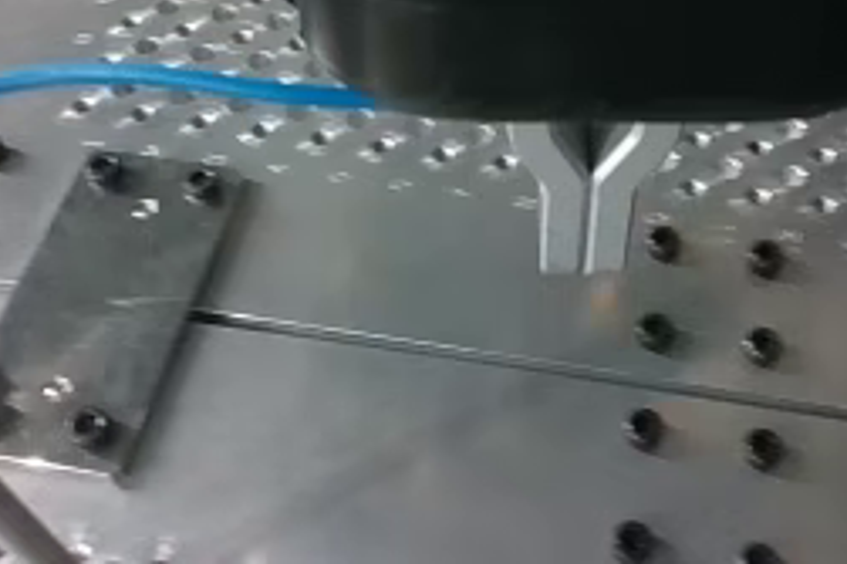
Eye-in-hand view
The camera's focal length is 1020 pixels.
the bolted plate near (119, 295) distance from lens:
0.290m.
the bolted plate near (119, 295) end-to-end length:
0.095m.
